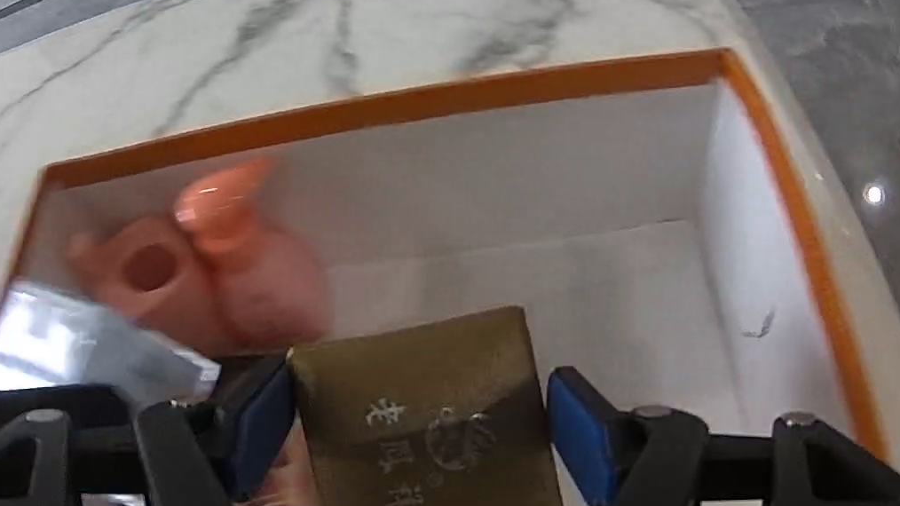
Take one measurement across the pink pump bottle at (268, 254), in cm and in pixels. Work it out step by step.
Actual size ≈ 4.2 cm
Edge pixels: (214, 281), (299, 240)
Size in pixels = √((299 − 214)² + (281 − 240)²) = 94 px
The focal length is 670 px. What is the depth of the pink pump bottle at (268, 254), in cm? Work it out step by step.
Distance = focal length × actual size / size in pixels = 670 × 4.2 / 94 = 29.9 cm
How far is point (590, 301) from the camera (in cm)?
29.9
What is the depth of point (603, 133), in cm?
25.8
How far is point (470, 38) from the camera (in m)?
0.418
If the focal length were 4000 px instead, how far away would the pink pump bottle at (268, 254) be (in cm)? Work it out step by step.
Distance = focal length × actual size / size in pixels = 4000 × 4.2 / 94 = 178.7 cm
